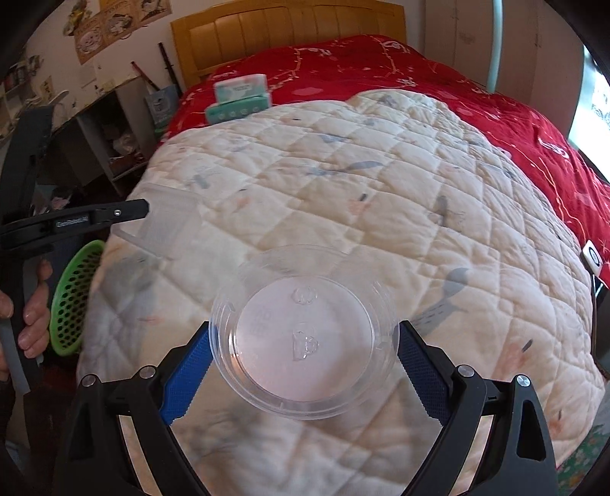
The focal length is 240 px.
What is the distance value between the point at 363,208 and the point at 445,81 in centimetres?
118.0

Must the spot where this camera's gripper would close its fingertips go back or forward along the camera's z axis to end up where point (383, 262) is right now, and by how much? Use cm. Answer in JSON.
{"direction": "forward", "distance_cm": 6.2}

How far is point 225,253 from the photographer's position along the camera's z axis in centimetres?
21.2

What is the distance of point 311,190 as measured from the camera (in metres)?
0.26

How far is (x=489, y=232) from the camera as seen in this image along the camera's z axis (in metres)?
0.20

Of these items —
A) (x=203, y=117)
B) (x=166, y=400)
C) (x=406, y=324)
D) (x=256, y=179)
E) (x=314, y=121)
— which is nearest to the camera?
(x=166, y=400)

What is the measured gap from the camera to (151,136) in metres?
1.23

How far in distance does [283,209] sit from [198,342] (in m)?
0.18

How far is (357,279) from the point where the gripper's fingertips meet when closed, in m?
0.04

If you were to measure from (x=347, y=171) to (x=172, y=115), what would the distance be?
164.4cm

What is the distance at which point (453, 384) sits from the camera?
6.2 centimetres

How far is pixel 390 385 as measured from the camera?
4.97 inches

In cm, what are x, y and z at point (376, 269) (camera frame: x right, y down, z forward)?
(5.9, 0.8, 18.7)

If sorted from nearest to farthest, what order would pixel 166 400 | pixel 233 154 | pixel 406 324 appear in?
1. pixel 166 400
2. pixel 406 324
3. pixel 233 154

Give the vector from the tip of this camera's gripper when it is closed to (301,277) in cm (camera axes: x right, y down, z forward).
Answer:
(-0.3, -2.6, 1.1)

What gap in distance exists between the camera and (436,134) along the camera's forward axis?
1.195 feet

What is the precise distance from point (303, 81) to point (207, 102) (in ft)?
1.13

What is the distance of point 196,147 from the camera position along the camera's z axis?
0.35 metres

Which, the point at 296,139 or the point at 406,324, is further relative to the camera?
the point at 296,139

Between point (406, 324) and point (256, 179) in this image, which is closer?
point (406, 324)

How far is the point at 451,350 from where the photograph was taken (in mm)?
127

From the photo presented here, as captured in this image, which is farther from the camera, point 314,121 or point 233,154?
point 314,121

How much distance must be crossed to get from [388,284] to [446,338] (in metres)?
0.06

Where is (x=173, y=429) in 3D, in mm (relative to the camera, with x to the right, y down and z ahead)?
(-90, 116, 110)

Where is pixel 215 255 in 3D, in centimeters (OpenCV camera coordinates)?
(-8.4, -0.4, 21.0)

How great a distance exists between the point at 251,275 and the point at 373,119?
1.354 ft

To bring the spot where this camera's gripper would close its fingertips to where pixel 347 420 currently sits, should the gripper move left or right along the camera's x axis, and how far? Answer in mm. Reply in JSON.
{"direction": "right", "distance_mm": 26}
